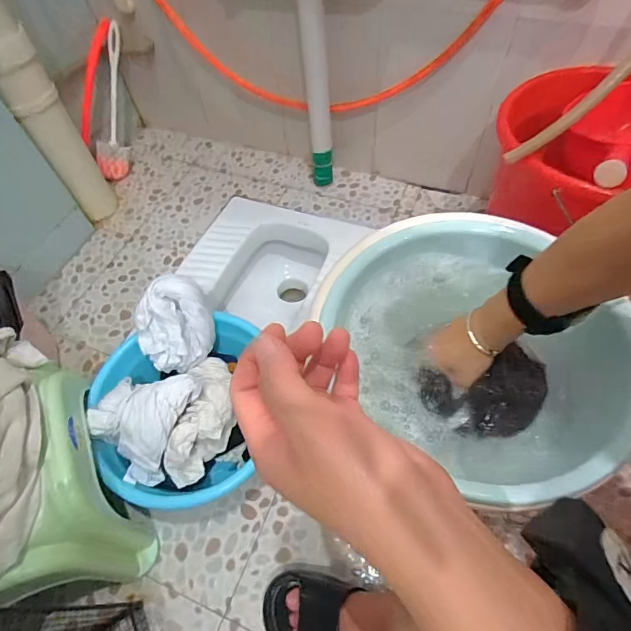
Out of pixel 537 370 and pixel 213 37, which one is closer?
pixel 537 370

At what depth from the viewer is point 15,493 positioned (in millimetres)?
486

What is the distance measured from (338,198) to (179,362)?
0.62 metres

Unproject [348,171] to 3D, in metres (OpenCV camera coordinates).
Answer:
(0.091, -0.401, 1.175)

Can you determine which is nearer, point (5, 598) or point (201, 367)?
point (5, 598)

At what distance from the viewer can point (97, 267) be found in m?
1.01

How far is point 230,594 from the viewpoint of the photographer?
647 mm

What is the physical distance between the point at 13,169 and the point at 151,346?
0.52 m

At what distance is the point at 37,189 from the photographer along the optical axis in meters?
0.93

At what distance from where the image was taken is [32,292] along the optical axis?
99.2 cm

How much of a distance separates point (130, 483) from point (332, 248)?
0.65 metres

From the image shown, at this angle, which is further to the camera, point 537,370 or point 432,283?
point 432,283

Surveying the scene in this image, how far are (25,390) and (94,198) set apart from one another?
2.091 feet

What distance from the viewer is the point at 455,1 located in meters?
0.74

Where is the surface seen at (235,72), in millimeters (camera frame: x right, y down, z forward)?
(-192, -585, 1020)

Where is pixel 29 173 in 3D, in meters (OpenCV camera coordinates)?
(-0.608, -0.302, 0.902)

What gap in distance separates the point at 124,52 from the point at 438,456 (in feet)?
3.91

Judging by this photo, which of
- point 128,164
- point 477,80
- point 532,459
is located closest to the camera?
point 532,459

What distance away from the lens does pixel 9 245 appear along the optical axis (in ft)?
3.06

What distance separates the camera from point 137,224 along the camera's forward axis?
3.543ft

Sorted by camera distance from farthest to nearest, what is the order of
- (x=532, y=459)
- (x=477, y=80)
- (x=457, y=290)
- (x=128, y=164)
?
(x=128, y=164) → (x=477, y=80) → (x=457, y=290) → (x=532, y=459)

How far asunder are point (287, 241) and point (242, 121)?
0.35 m

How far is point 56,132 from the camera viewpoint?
3.068 ft
